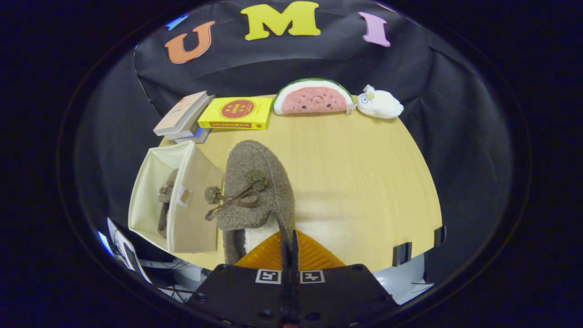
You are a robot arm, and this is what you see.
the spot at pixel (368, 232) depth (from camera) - 295 mm.
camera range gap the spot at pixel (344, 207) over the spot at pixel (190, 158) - 90 mm.
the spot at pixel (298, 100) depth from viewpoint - 471 mm.
